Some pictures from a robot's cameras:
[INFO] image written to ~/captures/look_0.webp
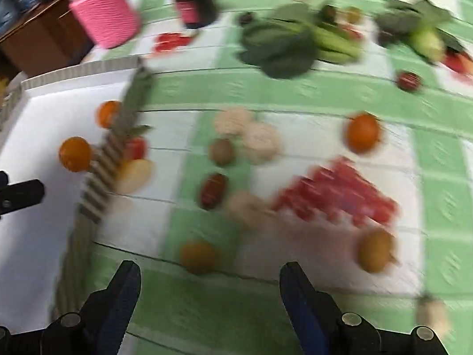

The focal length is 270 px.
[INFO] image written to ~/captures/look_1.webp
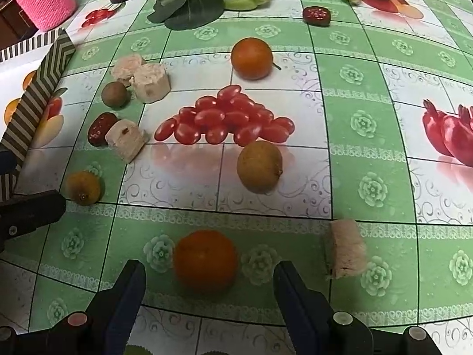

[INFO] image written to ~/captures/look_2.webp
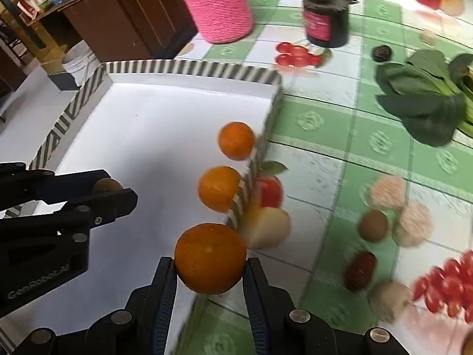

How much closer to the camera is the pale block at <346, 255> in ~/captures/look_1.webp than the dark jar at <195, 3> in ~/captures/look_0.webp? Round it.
0.17 m
